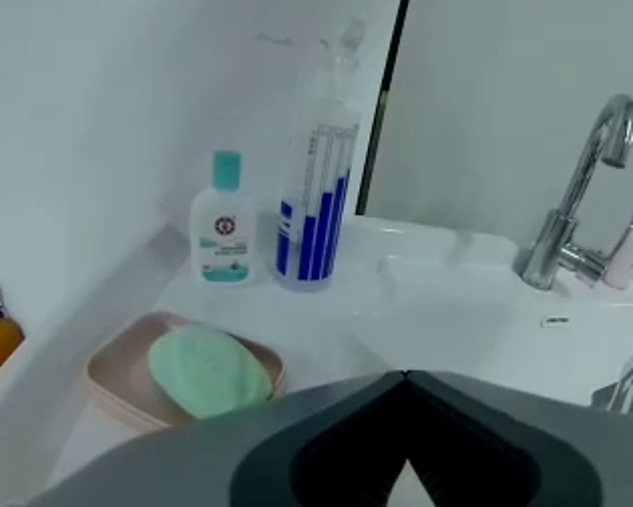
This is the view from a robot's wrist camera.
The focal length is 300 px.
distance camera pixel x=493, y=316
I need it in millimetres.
296

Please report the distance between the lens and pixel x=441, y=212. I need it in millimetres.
538

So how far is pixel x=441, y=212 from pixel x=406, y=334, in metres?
0.345

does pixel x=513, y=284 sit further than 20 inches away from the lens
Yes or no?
no

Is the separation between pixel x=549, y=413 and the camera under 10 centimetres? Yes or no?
yes

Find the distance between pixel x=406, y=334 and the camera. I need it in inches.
10.7

